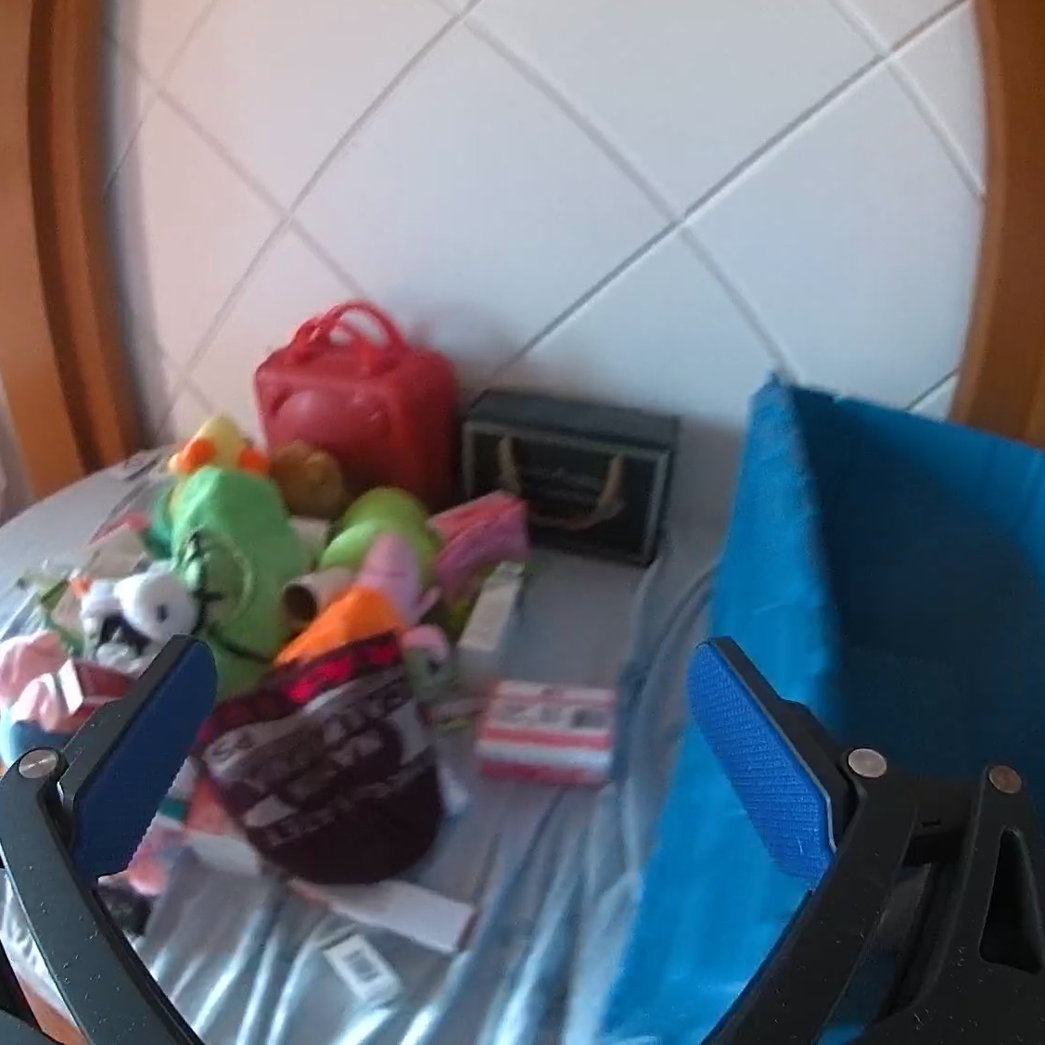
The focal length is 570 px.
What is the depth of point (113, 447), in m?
1.070
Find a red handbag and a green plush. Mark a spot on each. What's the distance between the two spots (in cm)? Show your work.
Red handbag: at (348, 394), depth ≈ 74.2 cm
Green plush: at (234, 544), depth ≈ 50.6 cm
Difference in the image plane ≈ 18.5 cm
Depth difference = 74.2 − 50.6 = 23.6 cm
Straight-line distance = √(difference in the image plane² + depth difference²) = √(18.5² + 23.6²) = 30.0 cm
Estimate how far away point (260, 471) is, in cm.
70.6
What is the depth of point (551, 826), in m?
0.429
